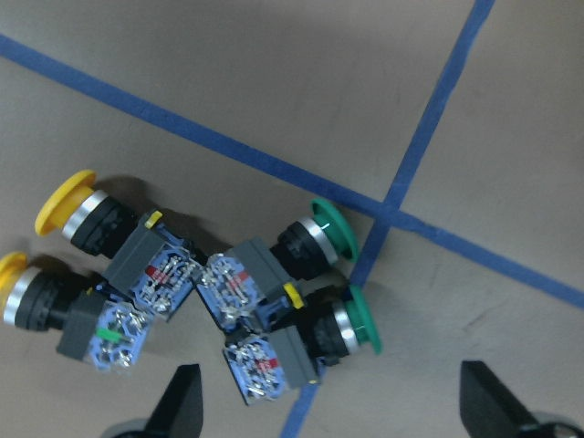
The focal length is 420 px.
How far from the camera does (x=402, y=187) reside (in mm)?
240

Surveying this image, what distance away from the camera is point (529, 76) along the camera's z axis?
239mm

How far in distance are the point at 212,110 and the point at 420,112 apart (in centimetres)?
11.5

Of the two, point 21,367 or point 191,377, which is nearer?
point 191,377

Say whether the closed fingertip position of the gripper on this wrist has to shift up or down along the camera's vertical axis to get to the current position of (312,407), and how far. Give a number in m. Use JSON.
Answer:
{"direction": "down", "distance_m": 0.054}

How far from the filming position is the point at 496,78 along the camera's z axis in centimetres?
23.8

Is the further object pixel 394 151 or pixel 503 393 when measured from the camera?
pixel 394 151

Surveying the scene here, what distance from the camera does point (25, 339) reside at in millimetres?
235

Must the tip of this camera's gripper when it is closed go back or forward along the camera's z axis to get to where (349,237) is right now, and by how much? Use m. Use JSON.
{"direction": "forward", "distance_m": 0.049}

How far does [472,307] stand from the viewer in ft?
0.825

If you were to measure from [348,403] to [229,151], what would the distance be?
16.3cm

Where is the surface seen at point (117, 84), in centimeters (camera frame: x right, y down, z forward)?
(-9.3, -7.2, 22.2)

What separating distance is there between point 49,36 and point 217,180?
0.367 feet

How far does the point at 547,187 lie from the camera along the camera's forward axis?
0.247 metres

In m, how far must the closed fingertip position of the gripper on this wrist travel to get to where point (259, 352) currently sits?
0.066

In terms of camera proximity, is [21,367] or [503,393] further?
[21,367]

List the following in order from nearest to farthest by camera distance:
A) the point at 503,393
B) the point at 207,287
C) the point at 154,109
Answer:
the point at 503,393 < the point at 207,287 < the point at 154,109

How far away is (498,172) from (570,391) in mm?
147

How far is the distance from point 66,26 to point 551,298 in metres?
0.312

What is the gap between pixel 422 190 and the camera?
0.241 m

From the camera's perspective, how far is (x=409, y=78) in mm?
234

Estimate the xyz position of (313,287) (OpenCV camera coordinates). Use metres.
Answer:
(0.011, 0.039, 0.245)

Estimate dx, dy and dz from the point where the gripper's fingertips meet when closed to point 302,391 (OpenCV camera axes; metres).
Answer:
(-0.008, 0.043, 0.090)

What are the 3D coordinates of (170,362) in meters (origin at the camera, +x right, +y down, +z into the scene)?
(-0.071, 0.082, 0.243)

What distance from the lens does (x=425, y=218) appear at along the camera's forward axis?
243 mm

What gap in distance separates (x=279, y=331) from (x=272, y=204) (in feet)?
0.226

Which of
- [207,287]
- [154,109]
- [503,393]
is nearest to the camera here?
[503,393]
